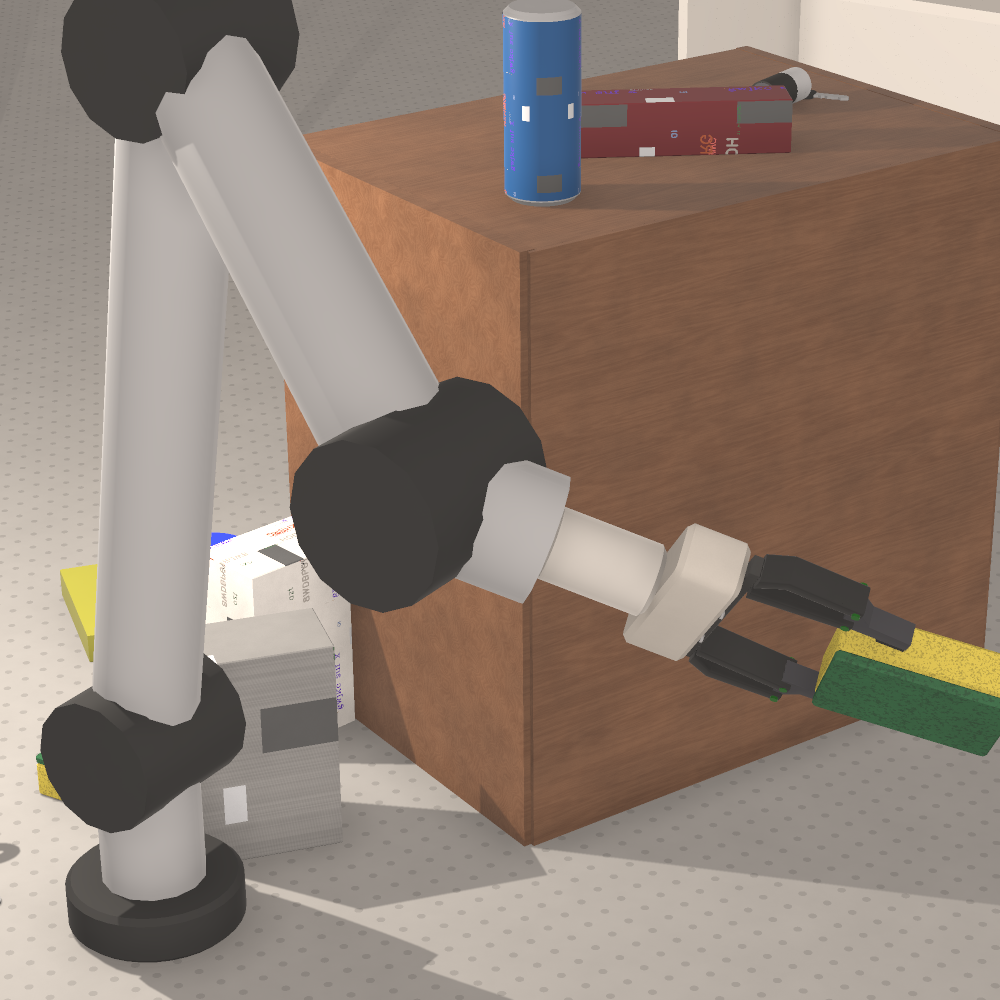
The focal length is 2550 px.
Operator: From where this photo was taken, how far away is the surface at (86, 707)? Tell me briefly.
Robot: 166 centimeters, roughly.
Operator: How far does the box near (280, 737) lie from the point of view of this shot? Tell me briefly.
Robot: Estimated at 180 centimeters.
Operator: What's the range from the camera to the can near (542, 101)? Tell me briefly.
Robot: 171 centimeters, roughly.
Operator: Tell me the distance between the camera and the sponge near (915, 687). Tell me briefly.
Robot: About 133 centimeters from the camera.
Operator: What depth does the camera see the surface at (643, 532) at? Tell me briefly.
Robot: Around 181 centimeters.
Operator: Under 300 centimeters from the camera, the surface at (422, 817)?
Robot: yes
